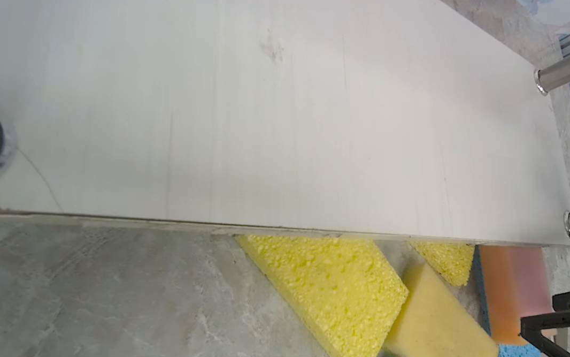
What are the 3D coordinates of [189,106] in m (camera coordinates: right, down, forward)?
(-0.039, -0.028, 0.164)

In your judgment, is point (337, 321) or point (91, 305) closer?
point (91, 305)

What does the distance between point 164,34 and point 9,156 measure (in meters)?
0.07

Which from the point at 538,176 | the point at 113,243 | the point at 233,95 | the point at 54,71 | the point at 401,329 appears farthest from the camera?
the point at 538,176

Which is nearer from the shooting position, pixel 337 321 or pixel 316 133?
pixel 316 133

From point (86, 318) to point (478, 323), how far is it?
0.947 feet

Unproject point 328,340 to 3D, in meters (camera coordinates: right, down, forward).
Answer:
(0.029, 0.097, 0.223)

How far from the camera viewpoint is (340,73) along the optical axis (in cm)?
21.7

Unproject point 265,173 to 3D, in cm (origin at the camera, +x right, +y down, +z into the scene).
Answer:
(-0.8, -0.2, 17.4)

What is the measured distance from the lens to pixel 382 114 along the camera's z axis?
22.7 cm

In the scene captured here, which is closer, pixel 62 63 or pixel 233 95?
pixel 62 63

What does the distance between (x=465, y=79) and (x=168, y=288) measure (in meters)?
0.27

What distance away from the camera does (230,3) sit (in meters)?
0.19

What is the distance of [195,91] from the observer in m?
0.17

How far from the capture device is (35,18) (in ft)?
0.48

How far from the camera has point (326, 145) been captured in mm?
197

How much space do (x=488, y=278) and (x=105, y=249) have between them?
309 mm

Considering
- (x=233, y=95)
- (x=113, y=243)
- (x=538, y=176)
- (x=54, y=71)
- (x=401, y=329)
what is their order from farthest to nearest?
1. (x=538, y=176)
2. (x=401, y=329)
3. (x=113, y=243)
4. (x=233, y=95)
5. (x=54, y=71)

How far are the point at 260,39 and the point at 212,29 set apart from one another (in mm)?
25

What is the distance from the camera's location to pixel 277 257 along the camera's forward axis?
220 millimetres

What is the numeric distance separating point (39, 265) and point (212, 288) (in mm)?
79

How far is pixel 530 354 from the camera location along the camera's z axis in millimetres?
328

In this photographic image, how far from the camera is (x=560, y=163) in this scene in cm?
35.6
